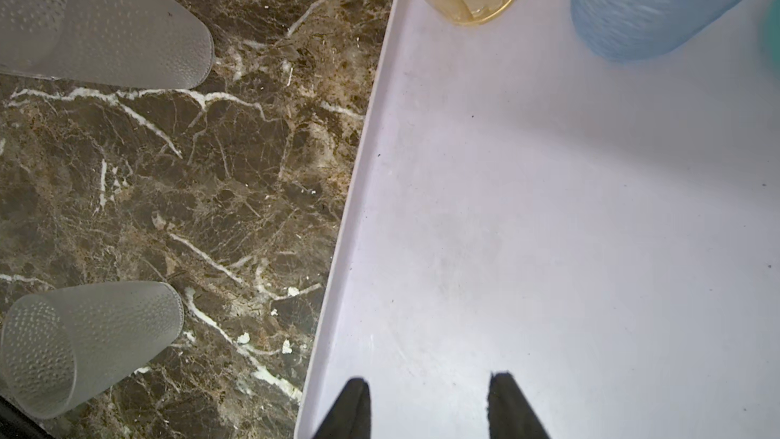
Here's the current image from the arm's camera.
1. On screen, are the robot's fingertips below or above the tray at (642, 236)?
below
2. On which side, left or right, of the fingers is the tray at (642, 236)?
right
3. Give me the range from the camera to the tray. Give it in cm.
19.5
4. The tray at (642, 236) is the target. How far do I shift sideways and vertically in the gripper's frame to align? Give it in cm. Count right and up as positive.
(11.7, -2.1)
